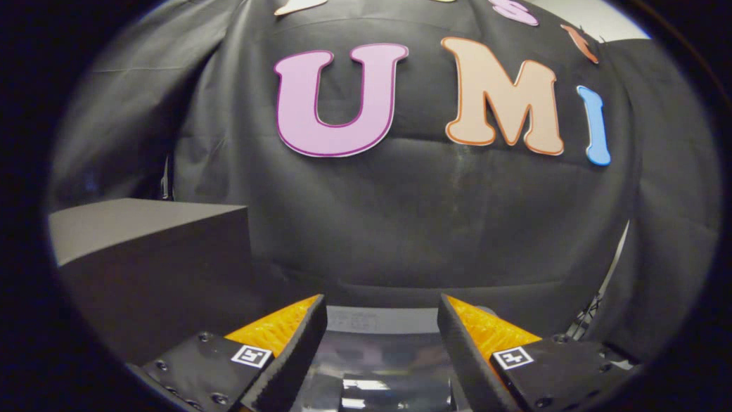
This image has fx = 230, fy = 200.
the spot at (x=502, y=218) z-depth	44cm.
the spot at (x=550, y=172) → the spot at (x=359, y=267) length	51cm.
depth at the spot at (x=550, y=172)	41cm.
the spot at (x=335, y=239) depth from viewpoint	48cm.
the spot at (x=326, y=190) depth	47cm.
